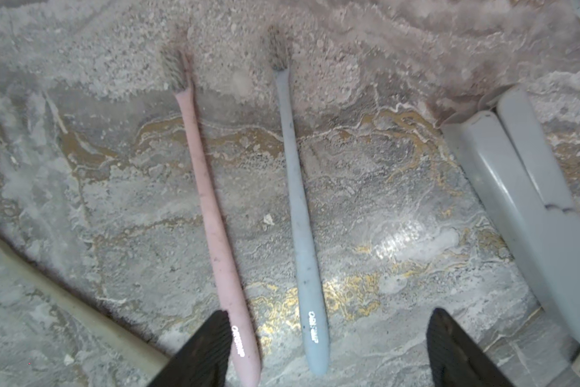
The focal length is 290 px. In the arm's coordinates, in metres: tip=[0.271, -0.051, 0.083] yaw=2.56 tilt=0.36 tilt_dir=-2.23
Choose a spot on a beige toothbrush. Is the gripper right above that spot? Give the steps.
Beige toothbrush: at (67, 301)
Spot straight below the gripper: (329, 239)
Gap right in the image ≈ -0.146 m
Gap up in the image ≈ -0.030 m
Image right, in the arm's axes = (cos(yaw), sin(yaw)) = (cos(2.56), sin(2.56)) = (-0.836, 0.549)
Image up, in the arm's axes = (-sin(yaw), cos(yaw)) = (-0.549, -0.836)
Move = gap right × image right + gap up × image up = -0.146 × (-0.836, 0.549) + (-0.030) × (-0.549, -0.836) = (0.139, -0.055) m
New position = tip + move = (0.271, -0.051) + (0.139, -0.055) = (0.410, -0.106) m
Distance to move = √(0.139² + (-0.055)²) = 0.149 m
Lined up (within 0.02 m)? 0.149 ≥ 0.02, so no
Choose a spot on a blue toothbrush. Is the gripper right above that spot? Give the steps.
Blue toothbrush: at (301, 210)
Spot straight below the gripper: (329, 239)
Gap right in the image ≈ -0.016 m
Gap up in the image ≈ 0.017 m
Image right, in the arm's axes = (cos(yaw), sin(yaw)) = (cos(2.56), sin(2.56)) = (-0.836, 0.549)
Image up, in the arm's axes = (-sin(yaw), cos(yaw)) = (-0.549, -0.836)
Move = gap right × image right + gap up × image up = -0.016 × (-0.836, 0.549) + 0.017 × (-0.549, -0.836) = (0.004, -0.023) m
New position = tip + move = (0.271, -0.051) + (0.004, -0.023) = (0.275, -0.074) m
Distance to move = √(0.004² + (-0.023)²) = 0.023 m
Lined up (within 0.02 m)? 0.023 ≥ 0.02, so no
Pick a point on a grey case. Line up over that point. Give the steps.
Grey case: at (536, 210)
Spot straight below the gripper: (329, 239)
Gap right in the image ≈ 0.107 m
Gap up in the image ≈ 0.021 m
Image right, in the arm's axes = (cos(yaw), sin(yaw)) = (cos(2.56), sin(2.56)) = (-0.836, 0.549)
Image up, in the arm's axes = (-sin(yaw), cos(yaw)) = (-0.549, -0.836)
Move = gap right × image right + gap up × image up = 0.107 × (-0.836, 0.549) + 0.021 × (-0.549, -0.836) = (-0.101, 0.041) m
New position = tip + move = (0.271, -0.051) + (-0.101, 0.041) = (0.170, -0.010) m
Distance to move = √((-0.101)² + 0.041²) = 0.109 m
Already lined up (within 0.02 m)? 0.109 ≥ 0.02, so no
